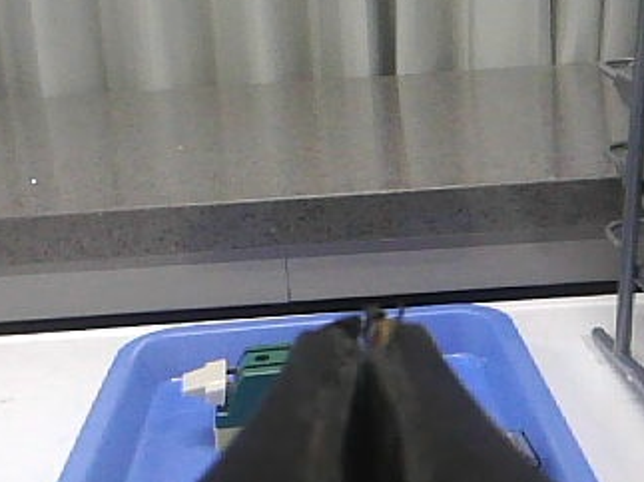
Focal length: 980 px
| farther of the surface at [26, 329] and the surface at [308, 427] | the surface at [26, 329] |
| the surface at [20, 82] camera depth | 1.331 metres |
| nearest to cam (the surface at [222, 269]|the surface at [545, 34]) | the surface at [222, 269] |
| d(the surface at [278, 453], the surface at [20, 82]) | 1.327 metres |
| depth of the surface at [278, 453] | 0.088 metres |
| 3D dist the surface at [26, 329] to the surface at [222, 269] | 0.162 metres |
